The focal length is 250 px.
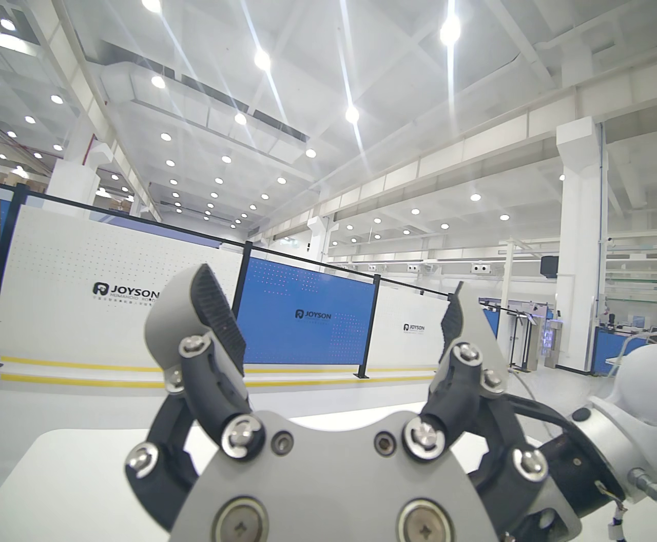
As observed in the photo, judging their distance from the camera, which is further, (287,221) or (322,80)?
(287,221)

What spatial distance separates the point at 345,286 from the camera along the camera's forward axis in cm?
255.6

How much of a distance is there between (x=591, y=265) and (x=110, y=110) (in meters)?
10.733

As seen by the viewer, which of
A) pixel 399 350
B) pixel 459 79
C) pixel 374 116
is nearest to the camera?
pixel 399 350

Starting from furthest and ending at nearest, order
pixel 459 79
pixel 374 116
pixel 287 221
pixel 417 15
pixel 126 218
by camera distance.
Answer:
pixel 287 221, pixel 374 116, pixel 459 79, pixel 417 15, pixel 126 218

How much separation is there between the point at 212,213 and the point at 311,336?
7326 mm

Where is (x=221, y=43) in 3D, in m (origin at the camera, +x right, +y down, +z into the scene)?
(-2.101, -4.207, 4.274)

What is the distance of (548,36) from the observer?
3582mm

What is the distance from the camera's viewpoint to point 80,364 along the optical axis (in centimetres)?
158.7

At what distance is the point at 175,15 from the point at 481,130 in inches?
249.45

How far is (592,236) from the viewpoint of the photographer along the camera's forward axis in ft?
12.583

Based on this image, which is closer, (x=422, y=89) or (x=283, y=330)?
(x=283, y=330)

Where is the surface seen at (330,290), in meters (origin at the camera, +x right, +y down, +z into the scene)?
(-0.032, 0.196, 2.470)

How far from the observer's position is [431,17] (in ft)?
12.112

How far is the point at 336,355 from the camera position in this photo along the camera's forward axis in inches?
99.19

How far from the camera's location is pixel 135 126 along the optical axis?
6056 millimetres

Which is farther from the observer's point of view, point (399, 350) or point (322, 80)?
point (322, 80)

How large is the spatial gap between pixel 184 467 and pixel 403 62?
5970 millimetres

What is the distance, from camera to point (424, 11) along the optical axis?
3.634 meters

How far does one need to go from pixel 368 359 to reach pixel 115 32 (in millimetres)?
7343

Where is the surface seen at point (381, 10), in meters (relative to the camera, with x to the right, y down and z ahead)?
(0.753, -4.226, 3.695)

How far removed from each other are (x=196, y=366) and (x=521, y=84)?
6641mm

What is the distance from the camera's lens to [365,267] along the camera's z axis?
7388 millimetres
